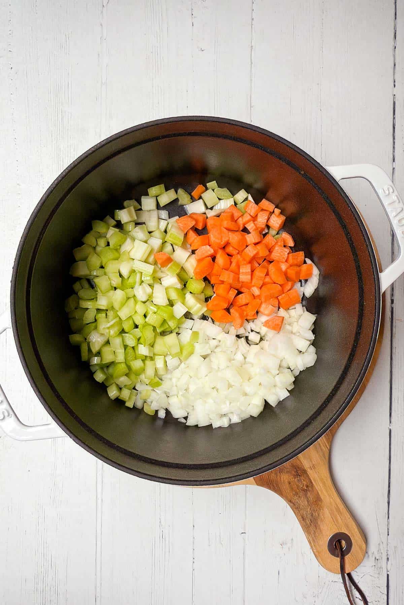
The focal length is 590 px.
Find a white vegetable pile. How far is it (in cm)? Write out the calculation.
Location: (234, 368)
Opposite edges: (140, 408), (312, 326)
Apparent size = sqrt((312 - 140)**2 + (408 - 326)**2) = 191 px
Physical size ~ 15.1 cm
Depth = focal length * physical size / apparent size = 590 * 15.1 / 191 = 46.6 cm
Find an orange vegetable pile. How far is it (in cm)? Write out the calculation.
Location: (246, 263)
Opposite edges: (197, 187), (281, 324)
Apparent size = sqrt((281 - 197)**2 + (324 - 187)**2) = 161 px
Physical size ~ 12.8 cm
Depth = focal length * physical size / apparent size = 590 * 12.8 / 161 = 46.9 cm
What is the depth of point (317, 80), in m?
0.491
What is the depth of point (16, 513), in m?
0.495
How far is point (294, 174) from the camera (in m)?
0.447
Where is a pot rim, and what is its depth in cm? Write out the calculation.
Location: (361, 227)
Opposite edges: (98, 143), (304, 448)
Apparent size = sqrt((304 - 98)**2 + (448 - 143)**2) = 368 px
Physical size ~ 25.3 cm
Depth = focal length * physical size / apparent size = 590 * 25.3 / 368 = 40.6 cm
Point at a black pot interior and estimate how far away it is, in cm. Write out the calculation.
Location: (187, 169)
Opposite edges: (108, 459), (281, 139)
Apparent size = sqrt((281 - 108)**2 + (459 - 139)**2) = 364 px
Physical size ~ 27.5 cm
Depth = focal length * physical size / apparent size = 590 * 27.5 / 364 = 44.6 cm
